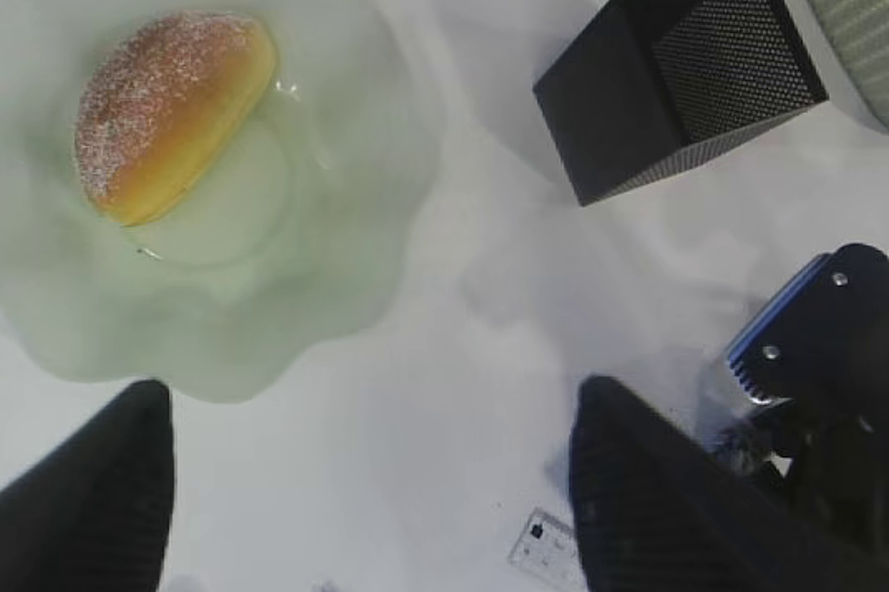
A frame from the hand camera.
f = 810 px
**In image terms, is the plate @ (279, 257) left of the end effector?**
yep

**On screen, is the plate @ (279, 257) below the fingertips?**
nope

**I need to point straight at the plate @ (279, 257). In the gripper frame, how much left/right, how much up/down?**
left: 0.044 metres and down: 0.091 metres

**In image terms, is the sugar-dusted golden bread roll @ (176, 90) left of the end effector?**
yep

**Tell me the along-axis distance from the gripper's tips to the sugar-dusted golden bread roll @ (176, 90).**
0.249 metres

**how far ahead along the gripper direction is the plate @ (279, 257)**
0.273 metres

